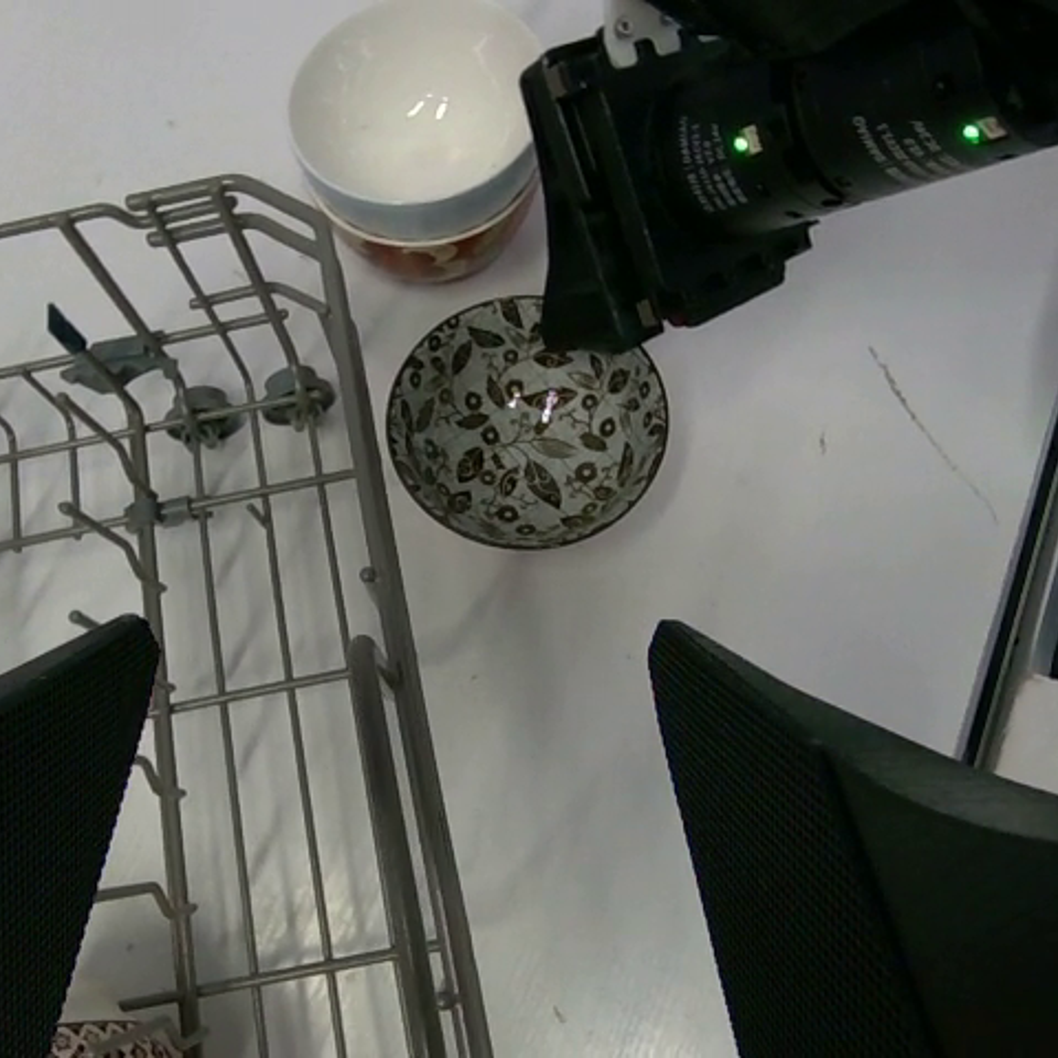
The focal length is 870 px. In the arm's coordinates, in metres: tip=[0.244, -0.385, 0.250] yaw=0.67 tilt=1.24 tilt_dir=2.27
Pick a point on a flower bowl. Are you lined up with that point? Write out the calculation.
Flower bowl: at (532, 422)
Where the gripper would land, going straight down: (474, 768)
Error right in the image: about 0.030 m
Error up in the image: about 0.156 m
Image right, in the arm's axes = (cos(yaw), sin(yaw)) = (cos(0.67), sin(0.67)) = (0.784, 0.621)
Image up, in the arm's axes = (-sin(yaw), cos(yaw)) = (-0.621, 0.784)
Move = error right * image right + error up * image up = 0.030 * (0.784, 0.621) + 0.156 * (-0.621, 0.784) = (-0.073, 0.141) m
Goal = tip + move = (0.244, -0.385) + (-0.073, 0.141) = (0.171, -0.244) m
Length of the move = sqrt((-0.073)^2 + 0.141^2) = 0.159 m
Lined up (within 0.02 m)? 0.159 >= 0.02, so no
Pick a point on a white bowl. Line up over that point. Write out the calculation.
White bowl: at (415, 102)
Where the gripper would land, going straight down: (474, 768)
Error right in the image: about -0.023 m
Error up in the image: about 0.318 m
Image right, in the arm's axes = (cos(yaw), sin(yaw)) = (cos(0.67), sin(0.67)) = (0.784, 0.621)
Image up, in the arm's axes = (-sin(yaw), cos(yaw)) = (-0.621, 0.784)
Move = error right * image right + error up * image up = -0.023 * (0.784, 0.621) + 0.318 * (-0.621, 0.784) = (-0.216, 0.235) m
Goal = tip + move = (0.244, -0.385) + (-0.216, 0.235) = (0.028, -0.150) m
Length of the move = sqrt((-0.216)^2 + 0.235^2) = 0.319 m
Lined up already (within 0.02 m)? 0.319 >= 0.02, so no
